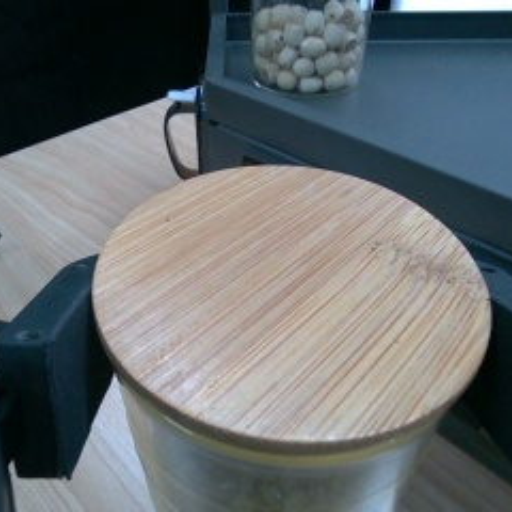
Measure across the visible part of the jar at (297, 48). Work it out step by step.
Actual size: about 5.3 cm
Endpoints: (252, 48), (363, 48)
Apparent size = 363 - 252 = 111 px
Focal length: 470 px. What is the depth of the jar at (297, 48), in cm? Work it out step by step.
Distance from the camera = focal length * actual size / apparent size = 470 * 5.3 / 111 = 22.4 cm
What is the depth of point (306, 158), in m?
0.177
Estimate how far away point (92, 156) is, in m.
0.405
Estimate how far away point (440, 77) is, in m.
0.250
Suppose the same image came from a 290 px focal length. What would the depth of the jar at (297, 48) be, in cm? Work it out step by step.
Distance from the camera = focal length * actual size / apparent size = 290 * 5.3 / 111 = 13.8 cm
